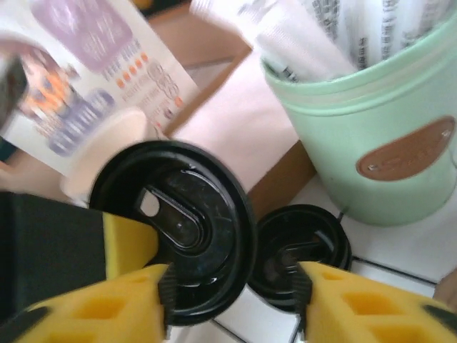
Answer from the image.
Measured horizontally, which is nearer the left border of the photo: the pale green cup or the lid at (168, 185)?
the lid

If this photo were flipped vertically, top to bottom, would the pale green cup be on the right or left side of the lid?
right

